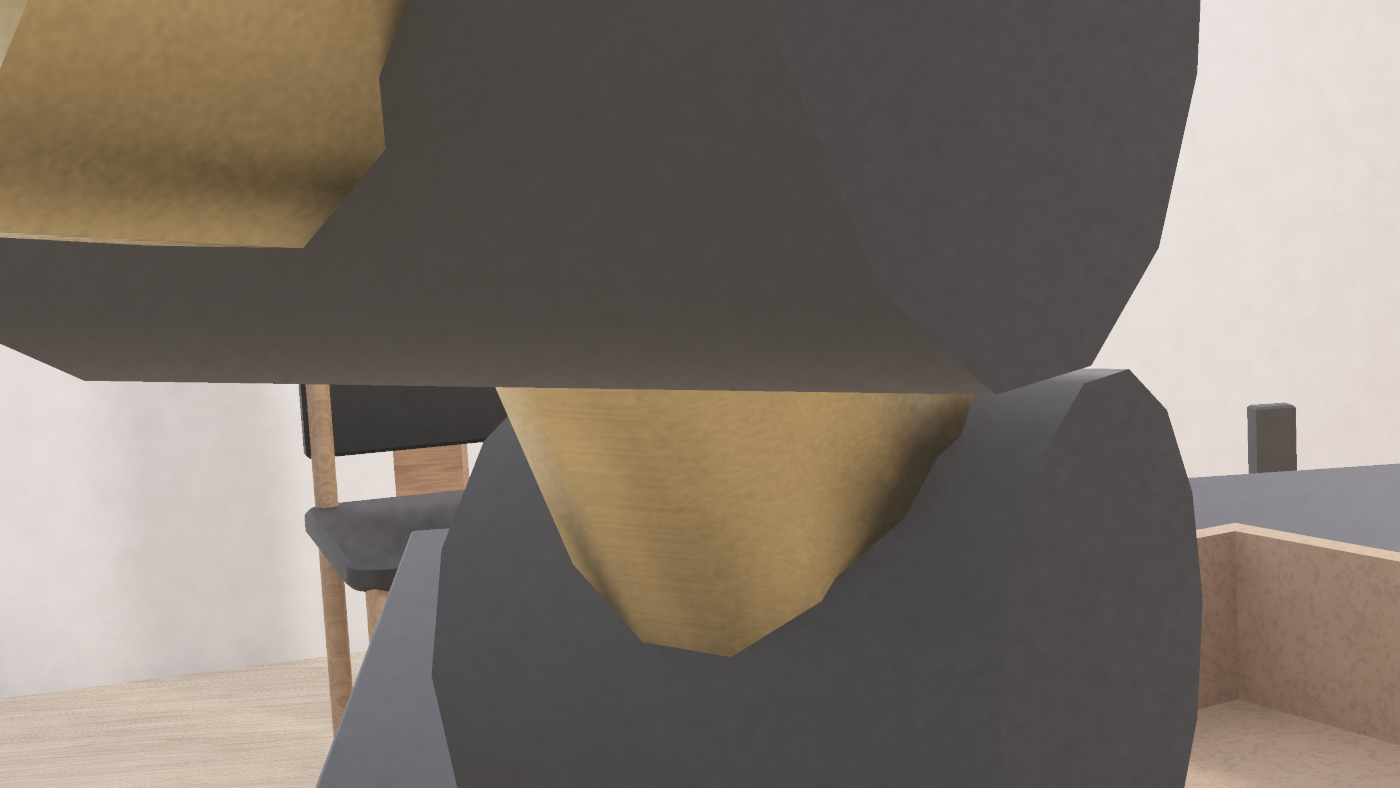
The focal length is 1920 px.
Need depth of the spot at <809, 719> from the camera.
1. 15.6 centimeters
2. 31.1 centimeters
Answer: 2.
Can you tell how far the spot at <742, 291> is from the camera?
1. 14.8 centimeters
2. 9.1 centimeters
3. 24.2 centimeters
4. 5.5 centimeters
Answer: 1.
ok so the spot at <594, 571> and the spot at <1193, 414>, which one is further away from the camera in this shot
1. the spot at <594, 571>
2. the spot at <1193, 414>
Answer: 2.
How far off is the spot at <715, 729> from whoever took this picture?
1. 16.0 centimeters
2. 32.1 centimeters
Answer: 2.
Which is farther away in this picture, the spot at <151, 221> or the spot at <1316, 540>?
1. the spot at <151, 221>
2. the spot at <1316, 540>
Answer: 2.
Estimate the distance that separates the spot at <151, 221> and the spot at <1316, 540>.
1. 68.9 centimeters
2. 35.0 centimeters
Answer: 1.
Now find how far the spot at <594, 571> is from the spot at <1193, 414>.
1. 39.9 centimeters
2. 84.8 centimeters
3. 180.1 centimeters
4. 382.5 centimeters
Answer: 4.
